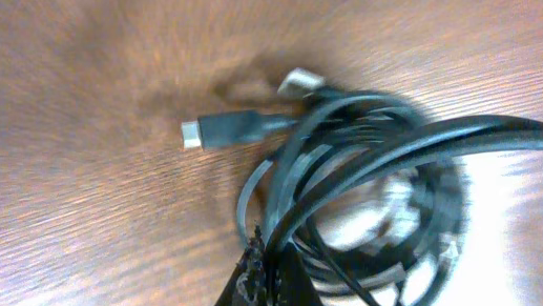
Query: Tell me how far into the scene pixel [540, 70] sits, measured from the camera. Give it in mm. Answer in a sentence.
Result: Judging by eye, pixel [540, 70] is 172 mm from the camera.
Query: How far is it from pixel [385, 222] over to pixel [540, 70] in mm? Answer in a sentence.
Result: Measured in 3D, the distance from pixel [385, 222] to pixel [540, 70] is 115 mm.
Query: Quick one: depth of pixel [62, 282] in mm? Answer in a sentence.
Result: Pixel [62, 282] appears at a camera distance of 143 mm.
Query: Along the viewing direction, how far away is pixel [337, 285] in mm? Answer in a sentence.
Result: Seen from the camera, pixel [337, 285] lies at a depth of 161 mm.
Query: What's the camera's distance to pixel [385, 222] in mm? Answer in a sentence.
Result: The estimated depth of pixel [385, 222] from the camera is 165 mm.
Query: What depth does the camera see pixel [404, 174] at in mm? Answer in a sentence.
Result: The z-distance from the camera to pixel [404, 174] is 160 mm.
